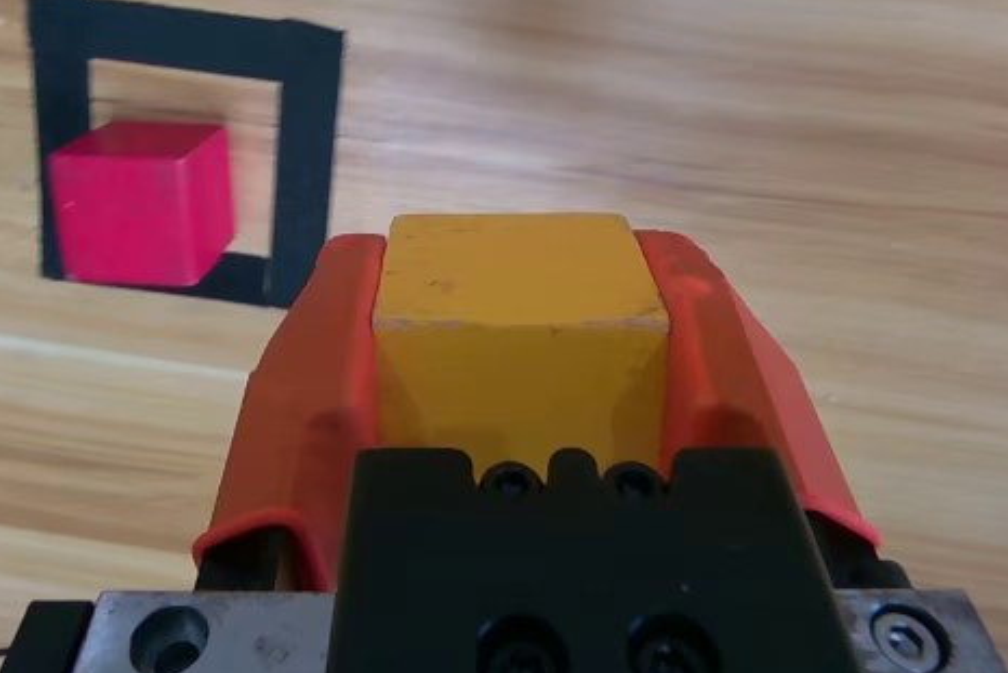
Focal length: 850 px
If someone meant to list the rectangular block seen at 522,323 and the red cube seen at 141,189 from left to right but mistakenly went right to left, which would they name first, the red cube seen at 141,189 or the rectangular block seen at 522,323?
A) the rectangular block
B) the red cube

A)

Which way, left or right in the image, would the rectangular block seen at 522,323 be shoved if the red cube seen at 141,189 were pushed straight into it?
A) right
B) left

A)

